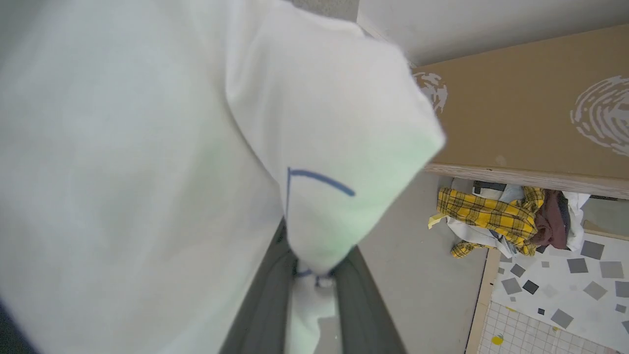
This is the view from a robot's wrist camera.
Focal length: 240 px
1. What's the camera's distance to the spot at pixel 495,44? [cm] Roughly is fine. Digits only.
50
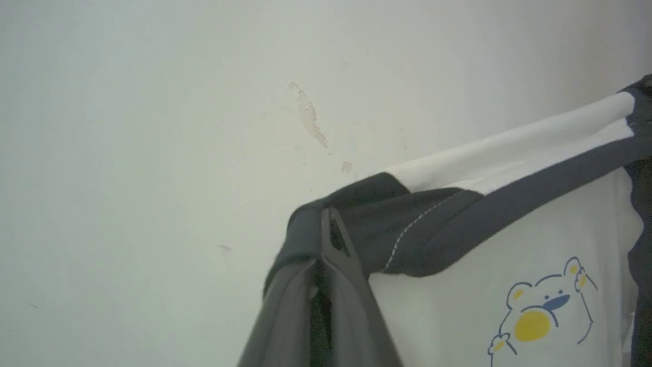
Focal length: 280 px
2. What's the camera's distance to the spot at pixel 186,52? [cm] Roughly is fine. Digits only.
30
